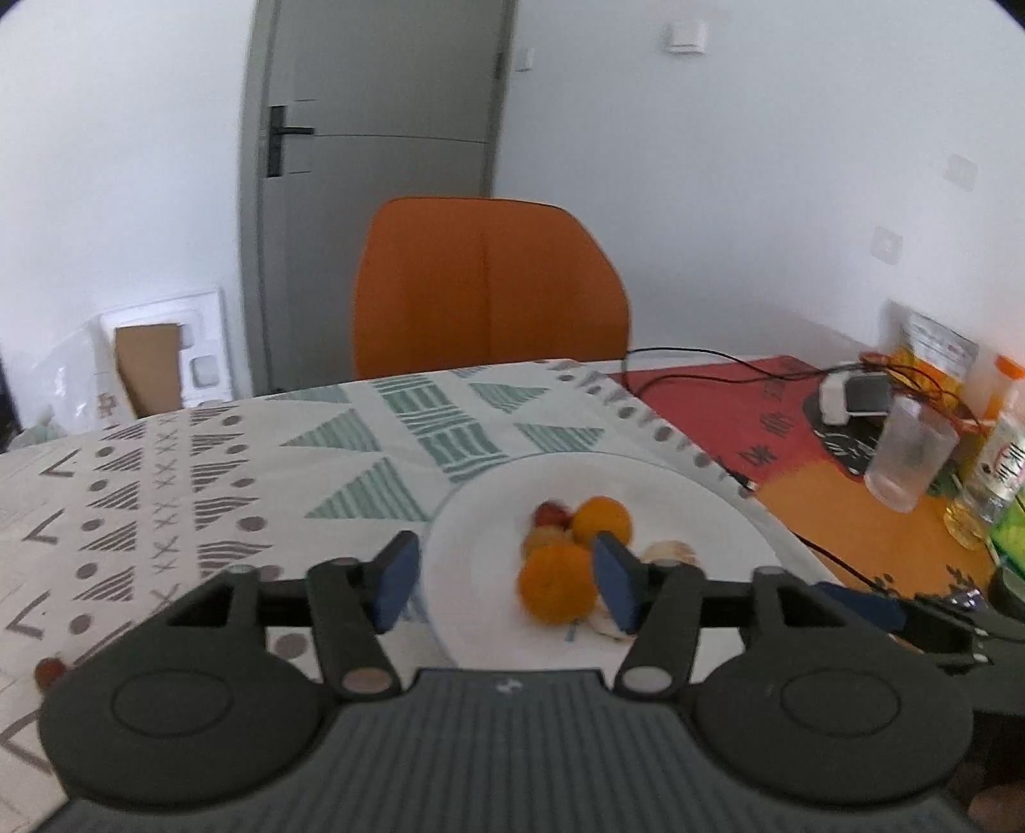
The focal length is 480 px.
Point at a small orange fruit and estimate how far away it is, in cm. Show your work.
Pixel: (599, 513)
Edges: (572, 522), (631, 519)
Size in the image = √((631 - 572)² + (522 - 519)²) = 59 px
True size ≈ 3.5 cm
Distance from the camera = focal length × true size / size in the image = 480 × 3.5 / 59 = 28.5 cm
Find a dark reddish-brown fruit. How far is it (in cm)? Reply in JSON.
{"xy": [553, 513], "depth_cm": 28.2}
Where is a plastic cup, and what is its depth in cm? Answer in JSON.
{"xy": [916, 443], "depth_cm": 34.6}
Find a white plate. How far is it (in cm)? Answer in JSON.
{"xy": [471, 553], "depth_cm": 25.2}
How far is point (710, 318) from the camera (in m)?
0.93
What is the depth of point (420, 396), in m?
0.44
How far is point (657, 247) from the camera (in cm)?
101.3
